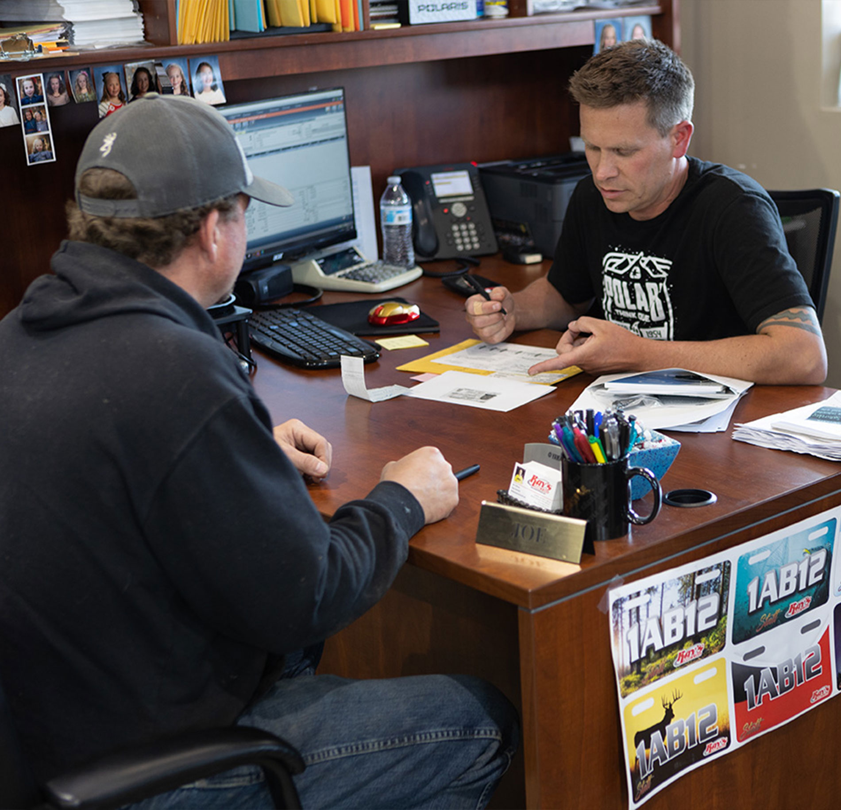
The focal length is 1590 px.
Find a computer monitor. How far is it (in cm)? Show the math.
Pixel: (299, 168)
Endpoints: (296, 94), (298, 257)
Size in the image = √((298 - 296)² + (257 - 94)²) = 163 px
Actual size ≈ 33.4 cm
Depth = focal length × actual size / size in the image = 1590 × 33.4 / 163 = 325.8 cm
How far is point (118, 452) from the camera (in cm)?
186.4
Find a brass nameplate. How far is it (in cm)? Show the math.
Pixel: (530, 531)
Endpoints: (479, 521), (583, 542)
Size in the image = √((583 - 479)² + (542 - 521)²) = 106 px
Actual size ≈ 13.8 cm
Depth = focal length × actual size / size in the image = 1590 × 13.8 / 106 = 207.0 cm
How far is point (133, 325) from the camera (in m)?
1.909
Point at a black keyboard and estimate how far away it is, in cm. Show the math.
Pixel: (305, 339)
Endpoints: (248, 325), (378, 356)
Size in the image = √((378 - 248)² + (356 - 325)²) = 134 px
Actual size ≈ 23.9 cm
Depth = focal length × actual size / size in the image = 1590 × 23.9 / 134 = 283.6 cm
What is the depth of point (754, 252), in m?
2.603
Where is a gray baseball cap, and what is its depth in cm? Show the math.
Pixel: (170, 158)
Endpoints: (82, 150), (294, 198)
Size in the image = √((294 - 82)² + (198 - 150)²) = 217 px
Actual size ≈ 27.2 cm
Depth = focal length × actual size / size in the image = 1590 × 27.2 / 217 = 199.3 cm
